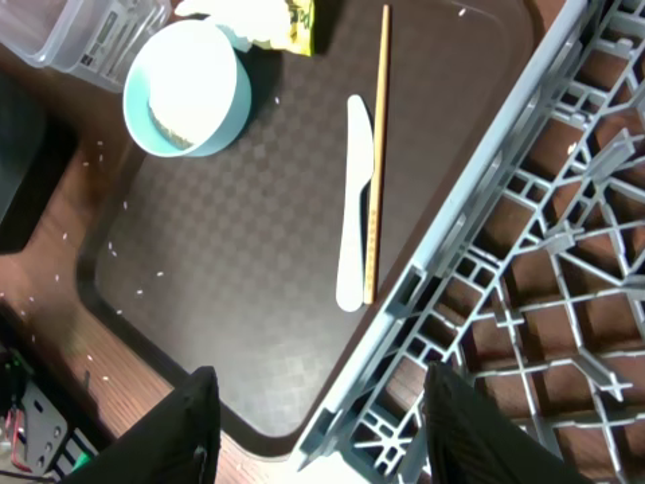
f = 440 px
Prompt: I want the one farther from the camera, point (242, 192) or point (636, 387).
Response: point (242, 192)

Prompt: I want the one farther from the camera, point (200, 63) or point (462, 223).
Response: point (200, 63)

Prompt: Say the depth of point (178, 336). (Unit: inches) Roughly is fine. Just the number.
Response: 16

